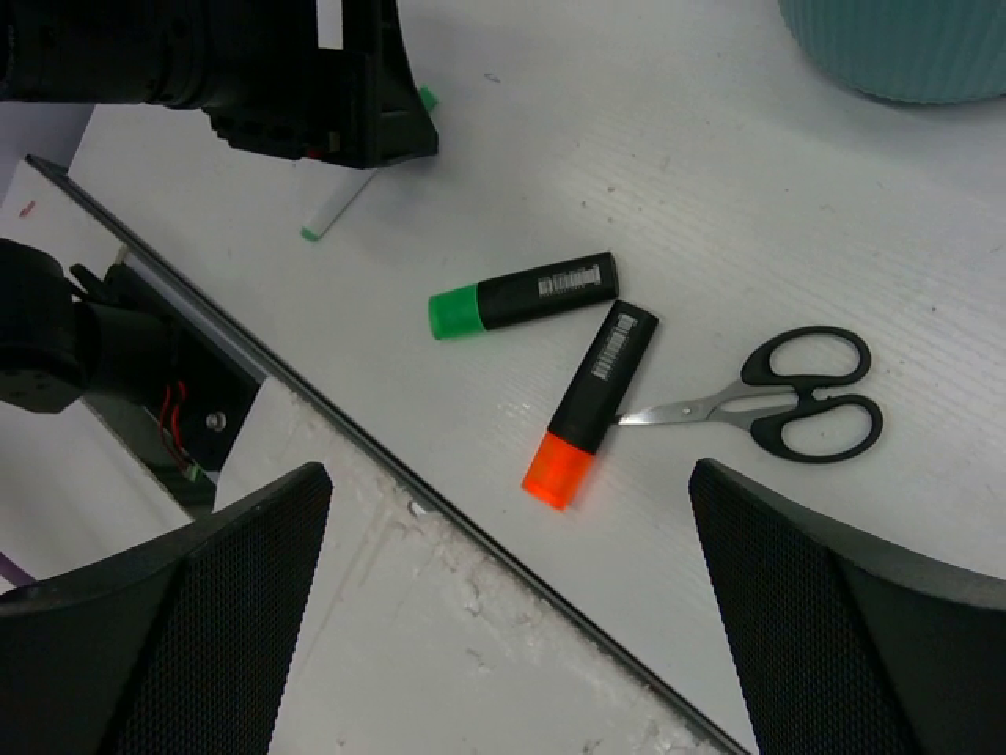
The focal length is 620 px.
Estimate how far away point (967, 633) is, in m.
0.060
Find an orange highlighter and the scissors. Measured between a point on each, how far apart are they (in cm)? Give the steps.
Orange highlighter: pixel (585, 416), depth ≈ 29.6 cm
Scissors: pixel (760, 381), depth ≈ 27.1 cm
Offset across the image ≈ 7.6 cm
Depth offset = 29.6 - 27.1 = 2.5 cm
Straight-line distance = √(offset across the image² + depth offset²) = √(7.6² + 2.5²) = 8.0 cm
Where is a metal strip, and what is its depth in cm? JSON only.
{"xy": [173, 279], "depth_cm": 46.5}
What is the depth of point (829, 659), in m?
0.086
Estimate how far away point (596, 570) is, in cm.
30.1
